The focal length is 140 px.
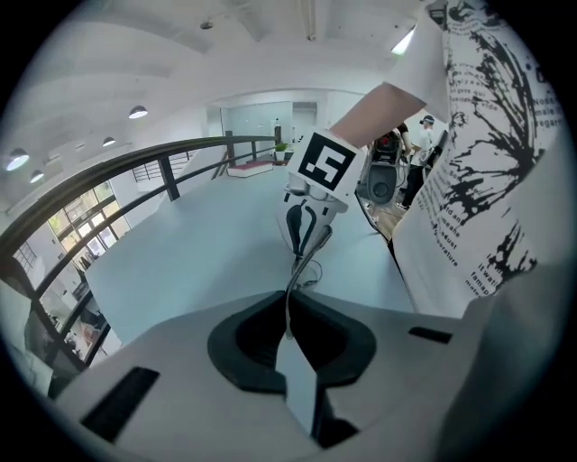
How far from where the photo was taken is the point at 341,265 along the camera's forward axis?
23.6 cm

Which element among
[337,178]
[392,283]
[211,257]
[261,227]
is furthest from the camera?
[261,227]

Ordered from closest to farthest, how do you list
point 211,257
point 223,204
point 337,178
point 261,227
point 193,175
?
1. point 337,178
2. point 211,257
3. point 261,227
4. point 223,204
5. point 193,175

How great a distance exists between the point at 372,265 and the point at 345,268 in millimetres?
57

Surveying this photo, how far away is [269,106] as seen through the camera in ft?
12.43

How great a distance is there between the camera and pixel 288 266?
0.24 metres

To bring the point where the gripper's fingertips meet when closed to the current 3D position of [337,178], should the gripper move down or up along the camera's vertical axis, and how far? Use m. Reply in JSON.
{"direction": "up", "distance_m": 0.113}

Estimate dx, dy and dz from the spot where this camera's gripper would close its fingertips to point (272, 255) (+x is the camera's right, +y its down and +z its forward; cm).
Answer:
(-3.6, 0.4, 15.2)

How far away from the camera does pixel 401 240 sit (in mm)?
231

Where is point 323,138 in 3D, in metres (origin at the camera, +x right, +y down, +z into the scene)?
(0.042, -0.103, 0.139)

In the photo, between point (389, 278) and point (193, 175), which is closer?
point (389, 278)

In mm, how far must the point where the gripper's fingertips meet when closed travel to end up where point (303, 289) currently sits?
102

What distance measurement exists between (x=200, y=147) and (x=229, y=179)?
1.421ft

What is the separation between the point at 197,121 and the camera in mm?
3142

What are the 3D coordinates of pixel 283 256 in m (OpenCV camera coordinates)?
(-0.007, 0.059, 0.260)

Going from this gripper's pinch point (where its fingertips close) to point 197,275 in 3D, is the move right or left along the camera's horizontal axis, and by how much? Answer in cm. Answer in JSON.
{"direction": "left", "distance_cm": 17.1}

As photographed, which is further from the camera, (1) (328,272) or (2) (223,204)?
(2) (223,204)

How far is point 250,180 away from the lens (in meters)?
0.70

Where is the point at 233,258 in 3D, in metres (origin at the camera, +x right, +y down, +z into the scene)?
(-0.106, 0.063, 0.254)

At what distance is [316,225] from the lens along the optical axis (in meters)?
0.23

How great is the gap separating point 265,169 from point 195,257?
773 millimetres

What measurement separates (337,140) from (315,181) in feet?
0.19

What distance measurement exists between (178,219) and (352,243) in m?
0.52

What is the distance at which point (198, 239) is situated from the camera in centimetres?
30.2

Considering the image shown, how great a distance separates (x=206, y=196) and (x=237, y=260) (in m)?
0.44

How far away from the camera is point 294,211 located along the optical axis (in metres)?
0.24

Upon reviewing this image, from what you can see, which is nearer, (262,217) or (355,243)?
(355,243)
